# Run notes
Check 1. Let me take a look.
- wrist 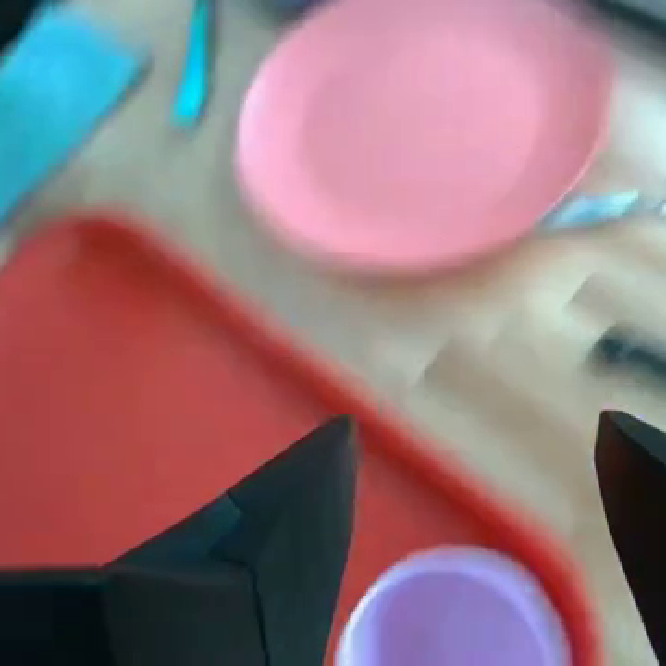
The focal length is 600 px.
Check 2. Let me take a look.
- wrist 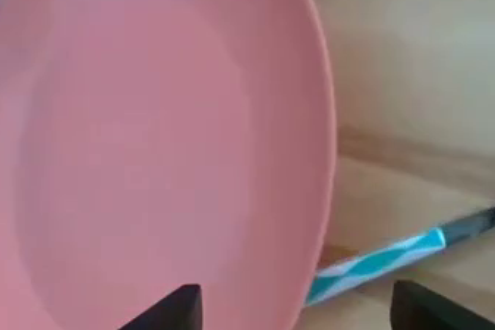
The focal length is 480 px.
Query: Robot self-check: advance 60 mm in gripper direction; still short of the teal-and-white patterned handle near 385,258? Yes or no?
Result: no
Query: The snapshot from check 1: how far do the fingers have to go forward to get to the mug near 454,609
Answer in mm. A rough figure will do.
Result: 95
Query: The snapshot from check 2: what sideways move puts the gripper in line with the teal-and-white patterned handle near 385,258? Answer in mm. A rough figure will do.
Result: right: 34
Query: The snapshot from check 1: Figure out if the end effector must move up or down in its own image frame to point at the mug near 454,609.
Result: down
